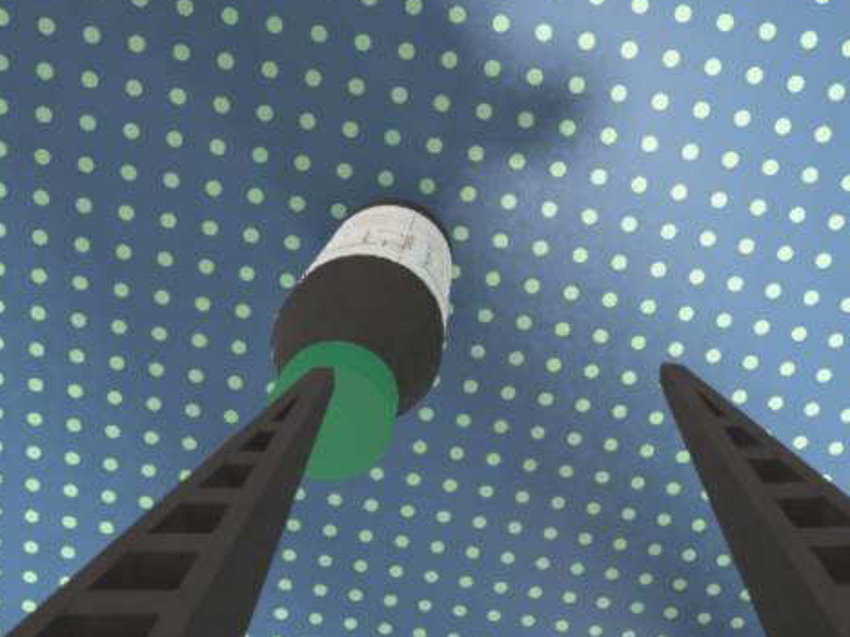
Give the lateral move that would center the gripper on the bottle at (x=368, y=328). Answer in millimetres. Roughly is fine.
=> 32 mm left.
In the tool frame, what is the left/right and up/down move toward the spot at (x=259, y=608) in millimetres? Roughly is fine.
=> 113 mm left; 204 mm down.
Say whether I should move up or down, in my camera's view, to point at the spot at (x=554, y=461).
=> Down.
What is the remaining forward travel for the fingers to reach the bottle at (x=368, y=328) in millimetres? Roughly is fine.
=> ~40 mm.
